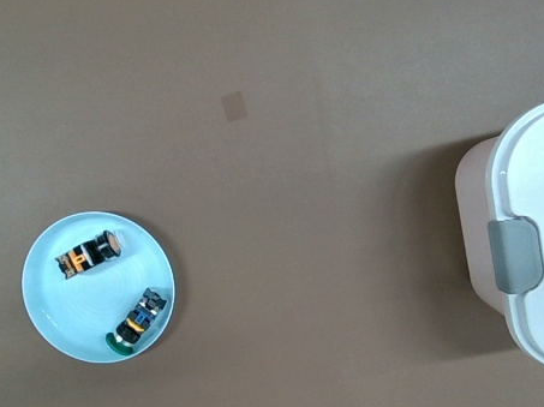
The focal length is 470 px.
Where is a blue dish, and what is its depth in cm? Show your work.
Pixel: (72, 311)
Opposite edges: (22, 286), (174, 286)
Size in the image = 174 - 22 = 152 px
Real size ≈ 18.6 cm
Depth = focal length · real size / size in the image = 470 · 18.6 / 152 = 57.5 cm
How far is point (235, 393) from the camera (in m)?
0.586
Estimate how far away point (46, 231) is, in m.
0.547
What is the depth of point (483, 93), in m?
0.521
